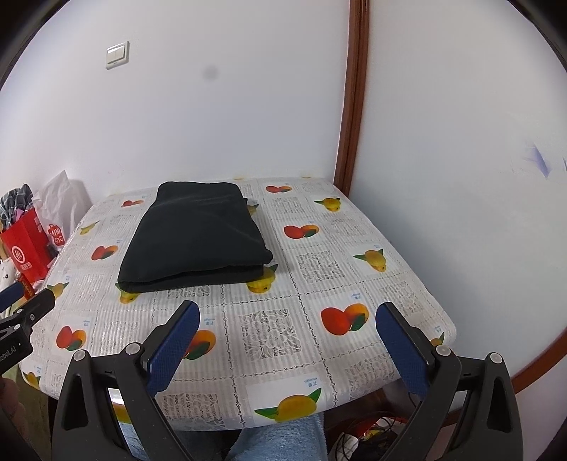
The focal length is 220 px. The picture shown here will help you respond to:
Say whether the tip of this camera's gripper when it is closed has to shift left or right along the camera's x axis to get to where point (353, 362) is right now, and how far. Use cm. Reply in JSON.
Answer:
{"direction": "right", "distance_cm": 9.4}

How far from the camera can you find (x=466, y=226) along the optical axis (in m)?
0.34

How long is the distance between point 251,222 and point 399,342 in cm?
38.4

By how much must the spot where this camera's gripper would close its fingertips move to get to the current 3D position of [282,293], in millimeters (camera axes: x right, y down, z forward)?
(-12, 56, 252)

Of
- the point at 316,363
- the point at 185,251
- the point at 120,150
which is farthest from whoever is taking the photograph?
the point at 120,150

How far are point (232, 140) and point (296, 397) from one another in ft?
2.29

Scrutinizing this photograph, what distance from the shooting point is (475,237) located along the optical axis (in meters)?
0.32

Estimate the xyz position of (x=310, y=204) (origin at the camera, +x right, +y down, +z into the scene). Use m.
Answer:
(0.067, -0.111, 0.645)

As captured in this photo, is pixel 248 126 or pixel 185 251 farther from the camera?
pixel 248 126

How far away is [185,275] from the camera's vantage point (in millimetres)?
353

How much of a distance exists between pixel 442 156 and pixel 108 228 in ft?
2.84

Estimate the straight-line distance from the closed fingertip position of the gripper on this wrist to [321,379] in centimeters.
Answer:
20.3

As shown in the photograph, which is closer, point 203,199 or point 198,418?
point 198,418

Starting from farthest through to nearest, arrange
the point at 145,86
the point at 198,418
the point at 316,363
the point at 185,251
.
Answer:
the point at 145,86 → the point at 185,251 → the point at 316,363 → the point at 198,418

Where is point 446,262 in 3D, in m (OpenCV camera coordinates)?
(0.364, 0.048, 0.409)

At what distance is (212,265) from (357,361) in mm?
274

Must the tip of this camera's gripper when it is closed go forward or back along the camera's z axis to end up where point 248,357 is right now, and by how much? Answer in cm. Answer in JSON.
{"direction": "forward", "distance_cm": 14.8}

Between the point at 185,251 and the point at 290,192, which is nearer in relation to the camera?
the point at 185,251

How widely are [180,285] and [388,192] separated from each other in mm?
588

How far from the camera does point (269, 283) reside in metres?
0.40

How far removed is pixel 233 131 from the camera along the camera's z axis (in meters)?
0.63

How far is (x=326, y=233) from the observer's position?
53.3 cm

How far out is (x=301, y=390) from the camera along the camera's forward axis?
0.793ft

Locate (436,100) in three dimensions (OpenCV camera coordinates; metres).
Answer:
(0.328, -0.312, 0.328)

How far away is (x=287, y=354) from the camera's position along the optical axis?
29.0 cm

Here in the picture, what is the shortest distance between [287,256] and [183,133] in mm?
514

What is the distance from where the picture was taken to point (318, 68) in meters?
0.54
